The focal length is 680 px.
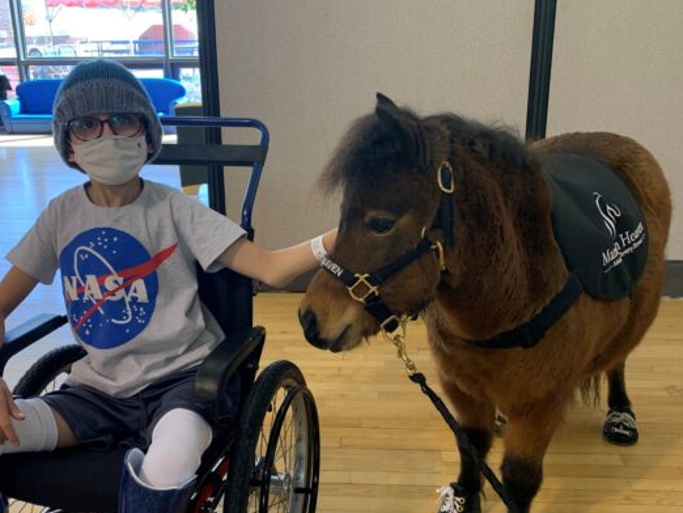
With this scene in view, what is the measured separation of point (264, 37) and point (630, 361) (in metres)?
2.15

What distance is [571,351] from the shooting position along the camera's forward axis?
148 cm

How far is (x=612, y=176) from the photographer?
5.94 feet

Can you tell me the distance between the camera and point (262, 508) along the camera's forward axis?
1337 millimetres

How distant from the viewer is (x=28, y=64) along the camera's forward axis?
9.26 metres

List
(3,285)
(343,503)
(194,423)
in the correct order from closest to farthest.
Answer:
(194,423) → (3,285) → (343,503)

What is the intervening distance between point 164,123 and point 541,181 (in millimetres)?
900

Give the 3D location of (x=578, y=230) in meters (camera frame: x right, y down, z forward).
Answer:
(0.49, -0.05, 1.45)

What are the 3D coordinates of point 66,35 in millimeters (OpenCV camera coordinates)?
(-3743, -2989, 9256)

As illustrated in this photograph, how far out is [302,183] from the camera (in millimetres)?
3397

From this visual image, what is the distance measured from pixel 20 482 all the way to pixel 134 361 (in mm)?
313

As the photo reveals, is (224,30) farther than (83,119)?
Yes

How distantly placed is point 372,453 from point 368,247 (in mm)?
1123

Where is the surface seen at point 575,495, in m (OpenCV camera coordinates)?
(0.67, 0.68, 1.95)

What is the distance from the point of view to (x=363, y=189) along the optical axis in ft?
3.97

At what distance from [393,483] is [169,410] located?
0.97 meters

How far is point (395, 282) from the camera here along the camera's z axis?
122 cm

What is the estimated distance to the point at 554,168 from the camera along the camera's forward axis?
5.48 feet

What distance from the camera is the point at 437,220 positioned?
1.23 m

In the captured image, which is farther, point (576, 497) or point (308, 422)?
point (576, 497)

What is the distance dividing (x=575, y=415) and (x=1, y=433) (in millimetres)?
1874

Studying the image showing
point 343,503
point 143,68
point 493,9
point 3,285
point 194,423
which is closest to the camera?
point 194,423
